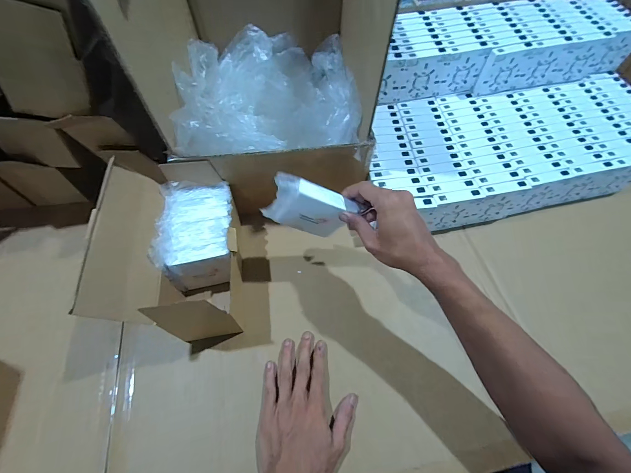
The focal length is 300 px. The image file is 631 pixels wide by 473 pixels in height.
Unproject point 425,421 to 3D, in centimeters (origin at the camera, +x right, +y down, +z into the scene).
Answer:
(14.4, 24.2, 39.1)

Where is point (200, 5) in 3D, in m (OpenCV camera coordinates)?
(-0.197, -0.397, 0.513)

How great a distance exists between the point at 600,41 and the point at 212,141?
741mm

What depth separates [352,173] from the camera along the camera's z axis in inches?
18.98

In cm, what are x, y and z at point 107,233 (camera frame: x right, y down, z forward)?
(-24.7, -0.3, 35.4)

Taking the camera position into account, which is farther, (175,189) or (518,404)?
(175,189)

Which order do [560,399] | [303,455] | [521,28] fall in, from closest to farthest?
[560,399] < [303,455] < [521,28]

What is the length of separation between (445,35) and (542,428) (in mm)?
632

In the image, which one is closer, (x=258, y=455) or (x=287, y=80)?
(x=258, y=455)

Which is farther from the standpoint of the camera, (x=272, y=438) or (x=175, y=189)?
(x=175, y=189)

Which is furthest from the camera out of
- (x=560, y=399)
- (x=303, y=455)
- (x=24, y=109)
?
(x=24, y=109)

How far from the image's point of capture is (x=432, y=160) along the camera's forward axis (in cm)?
52.5

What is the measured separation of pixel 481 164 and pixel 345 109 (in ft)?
0.843

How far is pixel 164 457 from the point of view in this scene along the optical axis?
1.235 ft

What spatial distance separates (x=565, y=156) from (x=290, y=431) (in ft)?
2.065

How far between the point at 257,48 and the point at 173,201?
32.4cm

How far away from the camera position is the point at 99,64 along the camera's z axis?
0.366 meters

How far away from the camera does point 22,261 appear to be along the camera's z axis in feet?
1.590

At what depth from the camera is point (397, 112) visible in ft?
1.926

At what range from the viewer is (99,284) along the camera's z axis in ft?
1.086

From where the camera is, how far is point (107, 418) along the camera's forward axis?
0.388 metres

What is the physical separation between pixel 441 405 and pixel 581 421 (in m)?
0.153

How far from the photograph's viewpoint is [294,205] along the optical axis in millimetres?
386
